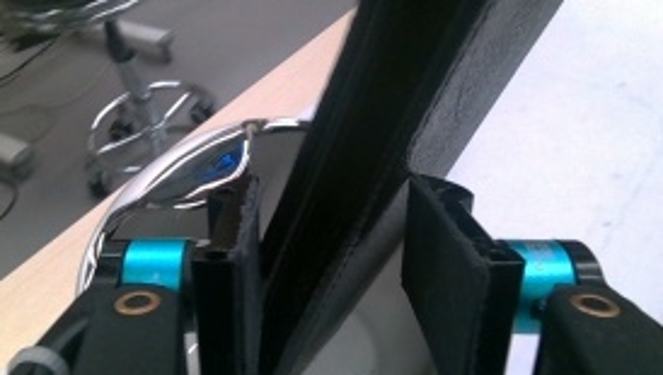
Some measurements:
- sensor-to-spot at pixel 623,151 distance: 32.6 centimeters
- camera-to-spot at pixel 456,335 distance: 8.7 centimeters
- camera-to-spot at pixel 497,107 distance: 36.1 centimeters
